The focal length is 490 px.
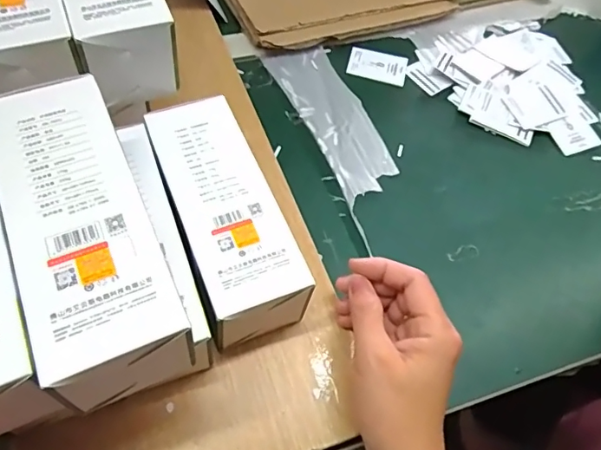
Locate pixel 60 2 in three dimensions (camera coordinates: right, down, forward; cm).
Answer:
(-17.0, -15.8, 33.3)

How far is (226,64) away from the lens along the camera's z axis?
51.3cm

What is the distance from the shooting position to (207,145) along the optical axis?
377 mm

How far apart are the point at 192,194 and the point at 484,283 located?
0.906ft

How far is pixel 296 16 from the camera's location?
1.844 ft

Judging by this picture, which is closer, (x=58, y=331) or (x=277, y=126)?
(x=58, y=331)

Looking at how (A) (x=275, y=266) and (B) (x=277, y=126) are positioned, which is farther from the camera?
(B) (x=277, y=126)

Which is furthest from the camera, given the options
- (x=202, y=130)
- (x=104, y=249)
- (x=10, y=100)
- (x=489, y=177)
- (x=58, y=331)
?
(x=489, y=177)

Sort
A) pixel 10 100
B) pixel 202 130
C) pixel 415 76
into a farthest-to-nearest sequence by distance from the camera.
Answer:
pixel 415 76, pixel 202 130, pixel 10 100

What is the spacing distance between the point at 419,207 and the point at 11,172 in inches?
13.48

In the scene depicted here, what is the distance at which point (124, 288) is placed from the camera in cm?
23.5

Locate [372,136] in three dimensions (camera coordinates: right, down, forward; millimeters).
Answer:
(74, -92, 513)

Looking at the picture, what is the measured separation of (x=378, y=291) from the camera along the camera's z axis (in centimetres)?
37.8

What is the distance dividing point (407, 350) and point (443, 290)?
13.3 cm

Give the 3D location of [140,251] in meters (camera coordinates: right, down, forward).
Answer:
(-0.081, 0.013, 0.246)

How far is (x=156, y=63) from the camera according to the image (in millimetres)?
361

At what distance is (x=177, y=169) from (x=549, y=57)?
0.490 metres

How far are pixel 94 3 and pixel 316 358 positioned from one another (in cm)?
30.5

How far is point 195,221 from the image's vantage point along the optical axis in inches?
13.42

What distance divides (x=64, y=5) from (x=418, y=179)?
1.121ft

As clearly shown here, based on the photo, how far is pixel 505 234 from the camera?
470mm

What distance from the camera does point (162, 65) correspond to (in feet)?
1.197
